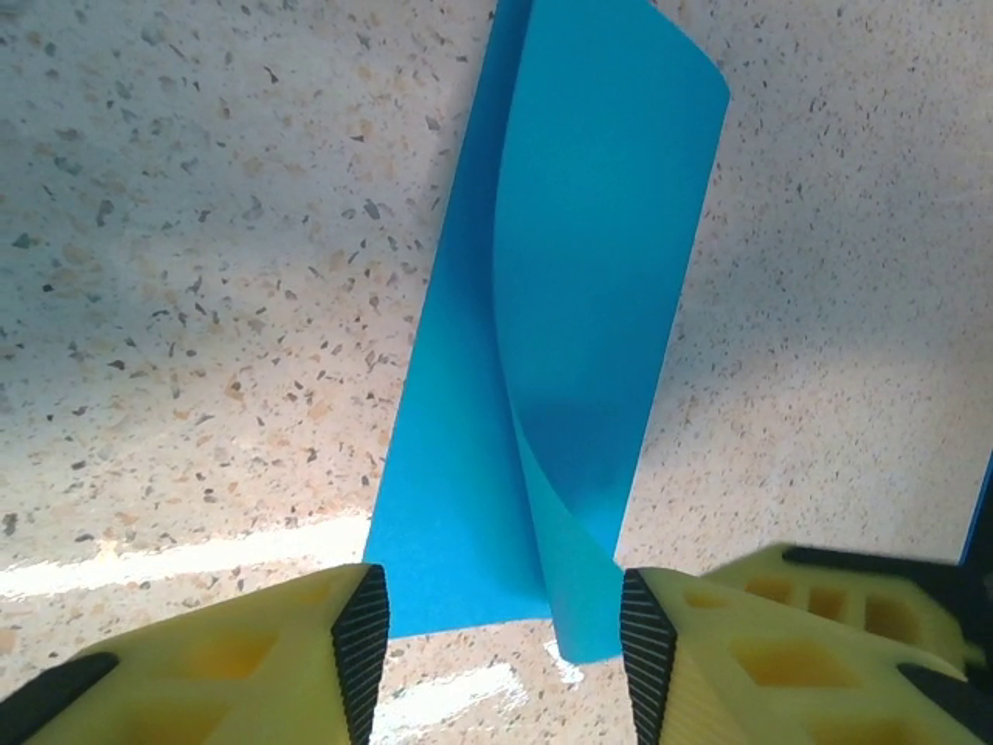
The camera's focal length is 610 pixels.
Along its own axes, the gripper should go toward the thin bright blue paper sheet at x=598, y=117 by 26 millimetres right and 59 millimetres up.
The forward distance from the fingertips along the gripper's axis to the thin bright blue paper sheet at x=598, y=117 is 124 millimetres.
